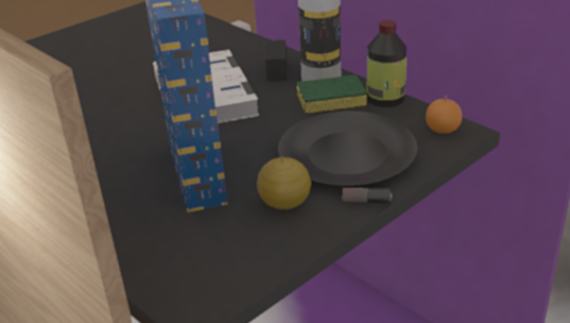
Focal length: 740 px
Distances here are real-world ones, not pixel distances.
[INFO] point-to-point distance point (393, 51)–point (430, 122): 14 cm
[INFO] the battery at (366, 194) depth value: 107 cm
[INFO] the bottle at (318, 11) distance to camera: 131 cm
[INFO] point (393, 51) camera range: 127 cm
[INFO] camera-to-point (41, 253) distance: 83 cm
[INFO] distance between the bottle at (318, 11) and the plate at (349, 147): 27 cm
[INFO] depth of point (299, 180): 105 cm
